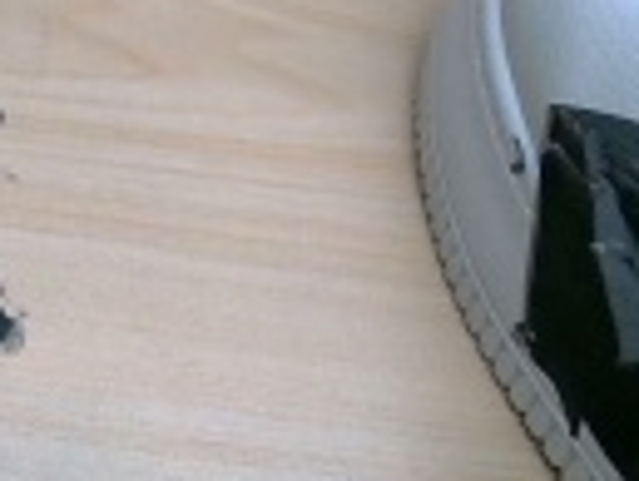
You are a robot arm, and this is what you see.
Q1. closer one? the spot at pixel (626, 309) / the spot at pixel (289, 414)
A1. The spot at pixel (626, 309).

Q2. How far away from the viewer does the spot at pixel (61, 478) sit? Roughly is fine.
A2. 15 centimeters.

Q3. Report the point-to-point distance between the spot at pixel (175, 379) and the spot at pixel (279, 91). Roughly is fine.
A3. 8 centimeters.

